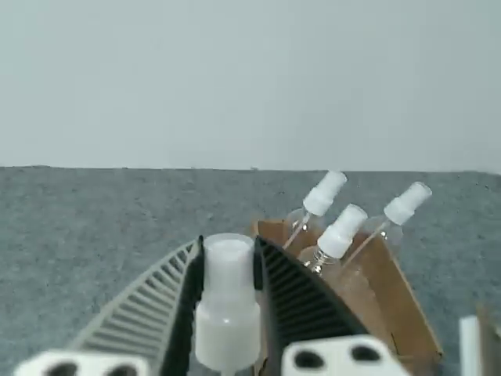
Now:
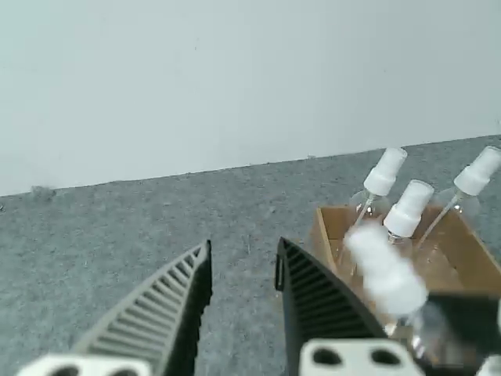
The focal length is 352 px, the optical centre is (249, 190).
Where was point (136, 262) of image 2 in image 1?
[51, 257]
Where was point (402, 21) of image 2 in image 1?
[354, 54]
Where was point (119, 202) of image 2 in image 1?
[40, 189]
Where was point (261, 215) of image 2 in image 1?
[197, 221]
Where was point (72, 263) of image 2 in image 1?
out of view
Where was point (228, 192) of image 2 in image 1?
[165, 193]
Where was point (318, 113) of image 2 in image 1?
[266, 127]
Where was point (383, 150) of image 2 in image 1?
[325, 172]
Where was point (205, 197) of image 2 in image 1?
[140, 196]
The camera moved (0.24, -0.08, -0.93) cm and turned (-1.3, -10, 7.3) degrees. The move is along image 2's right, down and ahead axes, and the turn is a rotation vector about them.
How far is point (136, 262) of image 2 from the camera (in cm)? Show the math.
In image 1: (51, 257)
Lens distortion: small
Without the rotation = (51, 257) rotated by (1.3, 10, -7.3) degrees = (134, 263)
Disparity in x = 134 − 136 = -2 px, too small to triangulate
Depth ≈ 45.4 cm
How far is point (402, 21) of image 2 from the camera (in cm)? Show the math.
In image 1: (354, 54)
Lens distortion: small
Without the rotation = (354, 54) rotated by (1.3, 10, -7.3) degrees = (406, 18)
Disparity in x = 406 − 402 = 4 px, too small to triangulate
Depth ≈ 54.4 cm
